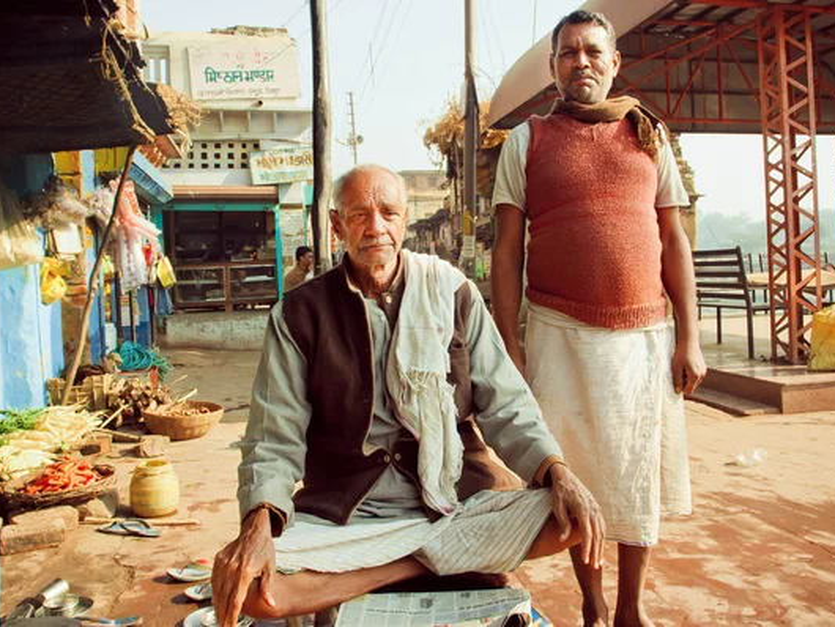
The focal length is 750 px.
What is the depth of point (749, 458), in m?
4.98
